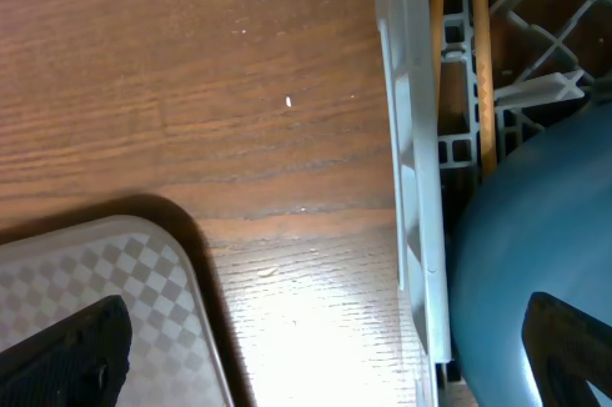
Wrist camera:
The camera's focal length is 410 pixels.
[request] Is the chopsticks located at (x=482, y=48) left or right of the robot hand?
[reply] right
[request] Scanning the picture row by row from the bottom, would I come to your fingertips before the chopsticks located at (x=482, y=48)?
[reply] yes
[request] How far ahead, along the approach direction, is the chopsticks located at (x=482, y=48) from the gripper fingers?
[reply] 15.4 centimeters
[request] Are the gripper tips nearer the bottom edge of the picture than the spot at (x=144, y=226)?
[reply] yes
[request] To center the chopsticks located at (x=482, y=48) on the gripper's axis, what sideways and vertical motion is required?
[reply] right 8.7 centimeters; up 4.6 centimeters
